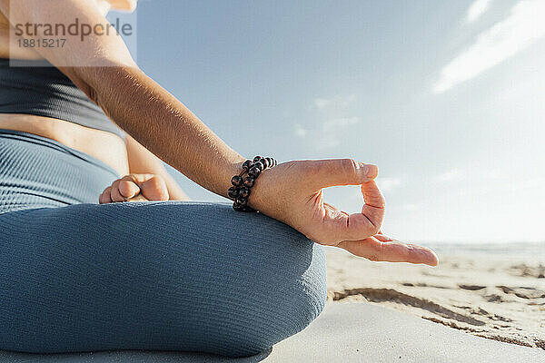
Q: Determine the distance from pixel (77, 168) to the beaded bracelet at (247, 181). [centimeters]
A: around 35.0 centimeters
Q: Nearer to camera: pixel (77, 168), or pixel (214, 231)?
A: pixel (214, 231)
Q: Using depth, how far is pixel (268, 210) from pixel (214, 231) in centimeters?
A: around 6.2 centimeters
Q: What's the camera depth reading for the beaded bracelet in centimeters?
A: around 58.6 centimeters
Q: I want to know how far pixel (268, 210) is from the camera. [centimeters]
A: around 60.4 centimeters
Q: Taking 100 centimeters as the threshold, is pixel (289, 279) beyond it from the camera?
A: no
